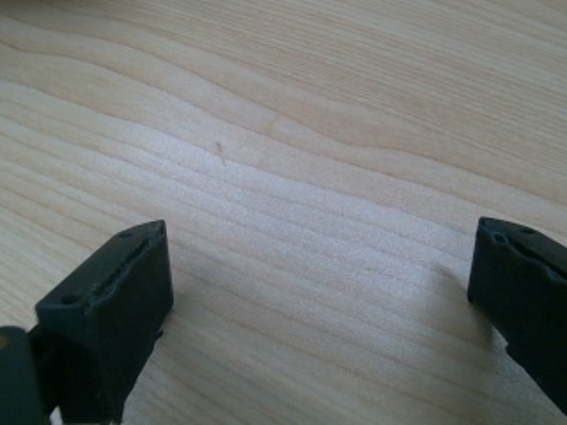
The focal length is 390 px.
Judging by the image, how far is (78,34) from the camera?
0.152 meters

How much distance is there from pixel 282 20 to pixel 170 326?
0.126m

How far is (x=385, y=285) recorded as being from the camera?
0.102 metres

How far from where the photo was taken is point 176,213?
0.113 meters

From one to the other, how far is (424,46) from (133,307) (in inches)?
5.54

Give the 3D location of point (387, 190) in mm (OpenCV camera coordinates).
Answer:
(32, -7, 117)

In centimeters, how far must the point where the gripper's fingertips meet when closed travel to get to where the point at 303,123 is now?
4.2

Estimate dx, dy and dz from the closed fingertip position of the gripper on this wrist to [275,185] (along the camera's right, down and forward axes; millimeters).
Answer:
(-13, -17, 5)

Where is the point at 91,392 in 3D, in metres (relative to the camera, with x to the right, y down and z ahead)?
(-0.030, 0.028, 0.060)

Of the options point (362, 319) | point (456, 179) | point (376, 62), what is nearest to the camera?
point (362, 319)

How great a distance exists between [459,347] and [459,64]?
10.5 cm

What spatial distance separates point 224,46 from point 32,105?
0.071 m

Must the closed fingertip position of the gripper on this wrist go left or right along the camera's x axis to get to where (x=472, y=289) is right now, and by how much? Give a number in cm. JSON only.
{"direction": "right", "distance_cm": 3.7}

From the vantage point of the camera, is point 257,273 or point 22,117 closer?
point 257,273

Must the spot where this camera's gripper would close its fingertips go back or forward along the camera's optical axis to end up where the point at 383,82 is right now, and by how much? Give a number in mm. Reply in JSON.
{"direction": "forward", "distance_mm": 27}

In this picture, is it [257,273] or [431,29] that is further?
[431,29]

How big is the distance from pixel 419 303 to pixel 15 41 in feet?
0.570

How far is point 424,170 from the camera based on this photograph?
120 millimetres

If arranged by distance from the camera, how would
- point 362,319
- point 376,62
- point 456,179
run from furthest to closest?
1. point 376,62
2. point 456,179
3. point 362,319

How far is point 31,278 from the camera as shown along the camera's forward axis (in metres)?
0.103

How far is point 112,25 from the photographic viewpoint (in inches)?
6.09

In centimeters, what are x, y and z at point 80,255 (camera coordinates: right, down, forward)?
(-5.6, 1.2, 10.6)

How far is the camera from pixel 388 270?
10.4 centimetres

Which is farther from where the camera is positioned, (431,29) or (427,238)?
(431,29)

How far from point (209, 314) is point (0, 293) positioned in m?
0.056

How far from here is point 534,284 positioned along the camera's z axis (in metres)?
0.068

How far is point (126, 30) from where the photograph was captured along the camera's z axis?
0.153 meters
